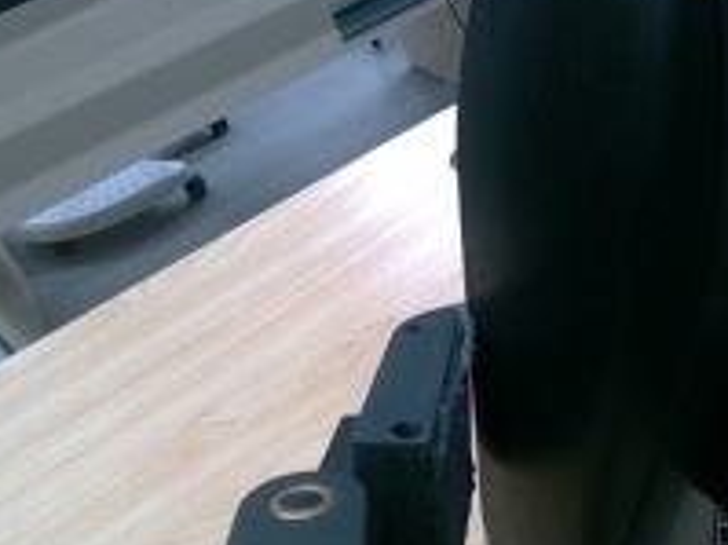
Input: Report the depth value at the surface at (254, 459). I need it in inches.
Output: 16in.
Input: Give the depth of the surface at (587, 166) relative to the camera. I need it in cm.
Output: 8cm.
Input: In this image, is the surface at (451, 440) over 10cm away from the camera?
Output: Nope.
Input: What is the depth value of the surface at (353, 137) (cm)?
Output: 203cm.
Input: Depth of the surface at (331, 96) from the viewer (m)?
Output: 2.27m.
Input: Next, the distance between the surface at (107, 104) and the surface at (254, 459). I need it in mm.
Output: 1232mm.
